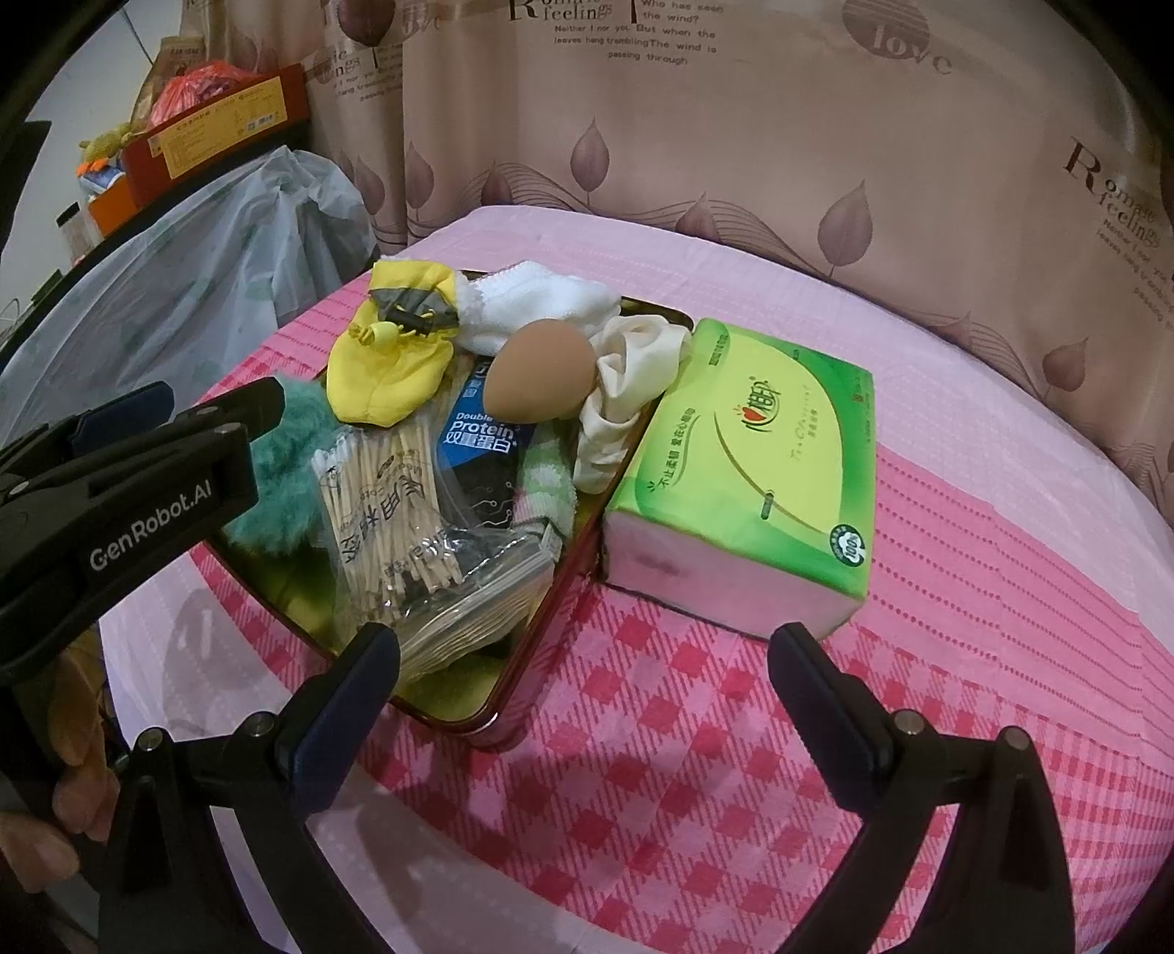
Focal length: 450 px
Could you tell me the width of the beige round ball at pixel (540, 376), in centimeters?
Approximately 4.4 centimeters
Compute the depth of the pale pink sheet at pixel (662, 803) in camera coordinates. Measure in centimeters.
Approximately 13.7 centimeters
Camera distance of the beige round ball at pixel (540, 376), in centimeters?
Approximately 17.5 centimeters
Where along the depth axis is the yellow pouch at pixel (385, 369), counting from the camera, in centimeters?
Approximately 16.9 centimeters
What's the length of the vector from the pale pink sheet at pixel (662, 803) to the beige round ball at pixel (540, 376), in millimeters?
Approximately 171 millimeters
